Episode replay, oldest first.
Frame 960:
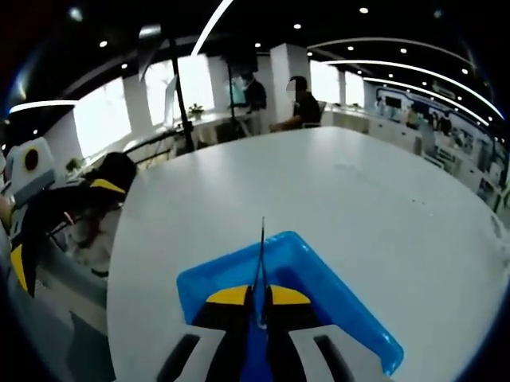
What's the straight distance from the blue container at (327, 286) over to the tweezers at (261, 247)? Going straight from the blue container at (327, 286) to the tweezers at (261, 247) covers 7.1 cm.
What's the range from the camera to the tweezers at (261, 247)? Judging by eye, the tweezers at (261, 247) are 15.5 cm from the camera.
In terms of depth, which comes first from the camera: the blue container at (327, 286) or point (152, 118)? Between the blue container at (327, 286) and point (152, 118), the one more in the foreground is the blue container at (327, 286).
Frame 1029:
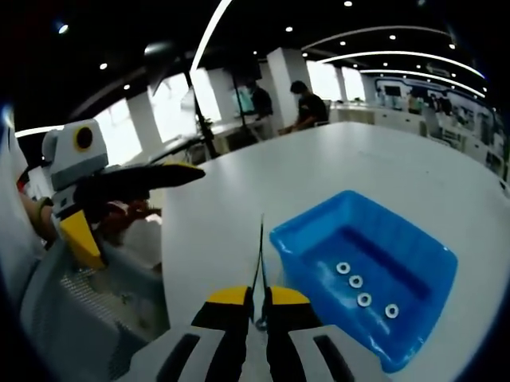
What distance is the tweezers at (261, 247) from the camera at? In this image, the depth of the tweezers at (261, 247) is roughly 22.1 cm.
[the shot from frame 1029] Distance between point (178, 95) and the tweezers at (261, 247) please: The estimated distance from the tweezers at (261, 247) to point (178, 95) is 427.9 cm.
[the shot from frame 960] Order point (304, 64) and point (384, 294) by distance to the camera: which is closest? Of the two, point (304, 64) and point (384, 294), the one nearest the camera is point (384, 294).
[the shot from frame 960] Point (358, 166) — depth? Point (358, 166) has a depth from the camera of 41.7 cm.
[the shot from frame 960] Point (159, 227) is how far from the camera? Point (159, 227) is at a depth of 26.7 cm.
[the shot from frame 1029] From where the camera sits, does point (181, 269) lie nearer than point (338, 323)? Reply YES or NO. NO
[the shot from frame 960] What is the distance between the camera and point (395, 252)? Point (395, 252) is at a depth of 17.6 cm.
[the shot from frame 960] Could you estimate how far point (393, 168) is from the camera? The distance from the camera to point (393, 168) is 39.6 cm.
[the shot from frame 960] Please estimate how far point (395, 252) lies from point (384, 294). Going straight from point (395, 252) to point (384, 294) covers 7.6 cm.
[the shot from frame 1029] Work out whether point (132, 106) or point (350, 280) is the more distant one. Of the pair point (132, 106) and point (350, 280), the one farther out is point (132, 106).
